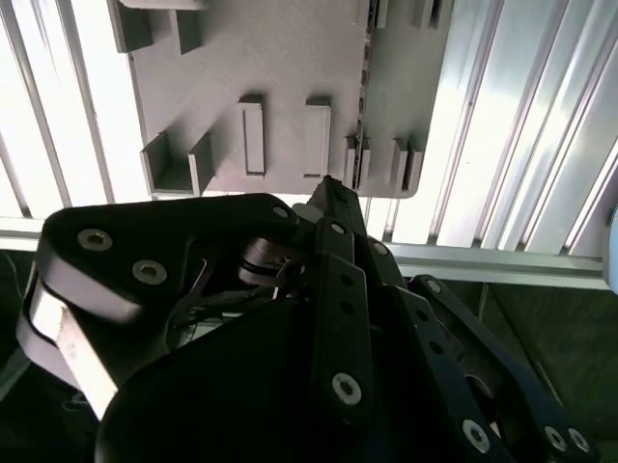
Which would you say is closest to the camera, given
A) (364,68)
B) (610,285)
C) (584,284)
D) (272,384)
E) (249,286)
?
(272,384)

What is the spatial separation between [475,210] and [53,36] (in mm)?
336

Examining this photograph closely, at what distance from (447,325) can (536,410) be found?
0.031 metres

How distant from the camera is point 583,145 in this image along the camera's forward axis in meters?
0.283

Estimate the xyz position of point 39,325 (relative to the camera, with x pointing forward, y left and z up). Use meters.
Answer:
(0.080, 0.057, -0.020)

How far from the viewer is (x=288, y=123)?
0.275m

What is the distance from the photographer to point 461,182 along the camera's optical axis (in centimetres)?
30.3

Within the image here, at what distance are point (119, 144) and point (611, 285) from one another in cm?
41.5

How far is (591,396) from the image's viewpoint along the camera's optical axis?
1608 millimetres

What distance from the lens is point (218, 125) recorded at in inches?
10.95

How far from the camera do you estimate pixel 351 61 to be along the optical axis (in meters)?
0.252

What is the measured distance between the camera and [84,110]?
28.1cm

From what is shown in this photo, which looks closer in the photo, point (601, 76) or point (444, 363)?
point (444, 363)

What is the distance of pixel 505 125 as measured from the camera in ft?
0.910

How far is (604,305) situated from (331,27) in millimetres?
1572

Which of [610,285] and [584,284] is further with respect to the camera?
[584,284]

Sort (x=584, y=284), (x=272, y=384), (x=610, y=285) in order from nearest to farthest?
(x=272, y=384) → (x=610, y=285) → (x=584, y=284)

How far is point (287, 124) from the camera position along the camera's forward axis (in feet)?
0.904

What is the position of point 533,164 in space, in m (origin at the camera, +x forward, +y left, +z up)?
(0.292, -0.174, 0.050)

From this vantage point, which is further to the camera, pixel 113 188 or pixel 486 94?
pixel 113 188

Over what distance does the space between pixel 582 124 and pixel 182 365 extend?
321 mm

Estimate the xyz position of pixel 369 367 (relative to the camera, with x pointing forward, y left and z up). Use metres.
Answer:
(0.071, -0.011, -0.026)

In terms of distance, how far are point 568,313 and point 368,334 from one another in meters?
1.620
